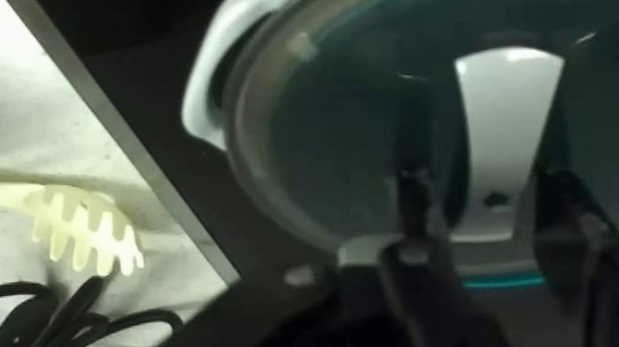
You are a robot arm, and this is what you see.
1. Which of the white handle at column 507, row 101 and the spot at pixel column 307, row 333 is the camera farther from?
white handle at column 507, row 101
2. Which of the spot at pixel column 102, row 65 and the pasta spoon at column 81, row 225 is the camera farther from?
pasta spoon at column 81, row 225
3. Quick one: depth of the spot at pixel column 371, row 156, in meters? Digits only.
0.160
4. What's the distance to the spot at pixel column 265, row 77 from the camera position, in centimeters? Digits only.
14.7
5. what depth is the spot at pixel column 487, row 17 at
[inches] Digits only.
5.2
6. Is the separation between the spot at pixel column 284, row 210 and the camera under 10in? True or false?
true
